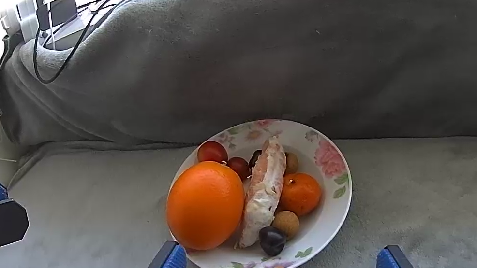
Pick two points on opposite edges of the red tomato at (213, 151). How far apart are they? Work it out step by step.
True size ≈ 3.0 cm
Endpoints: (197, 151), (226, 152)
Apparent size = √((226 - 197)² + (152 - 151)²) = 29 px
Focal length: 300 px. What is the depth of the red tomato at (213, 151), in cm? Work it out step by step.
Depth = focal length · true size / apparent size = 300 · 3.0 / 29 = 31.0 cm
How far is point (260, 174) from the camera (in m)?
0.251
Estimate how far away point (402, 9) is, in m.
0.206
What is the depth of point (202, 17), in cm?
23.3
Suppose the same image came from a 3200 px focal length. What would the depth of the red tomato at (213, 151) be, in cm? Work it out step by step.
Depth = focal length · true size / apparent size = 3200 · 3.0 / 29 = 331.0 cm
